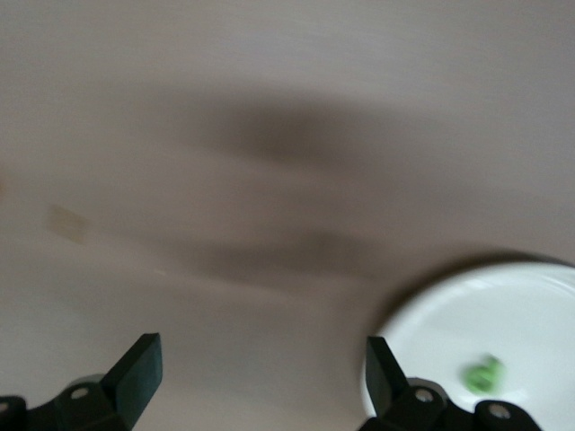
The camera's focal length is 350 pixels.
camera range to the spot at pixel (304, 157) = 22.6 cm
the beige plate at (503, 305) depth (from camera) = 24.8 cm
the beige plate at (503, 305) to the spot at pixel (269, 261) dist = 17.2 cm
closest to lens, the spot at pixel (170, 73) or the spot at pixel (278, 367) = The spot at pixel (170, 73)
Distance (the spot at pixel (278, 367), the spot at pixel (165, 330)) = 9.8 cm
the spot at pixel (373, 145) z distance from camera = 22.0 cm
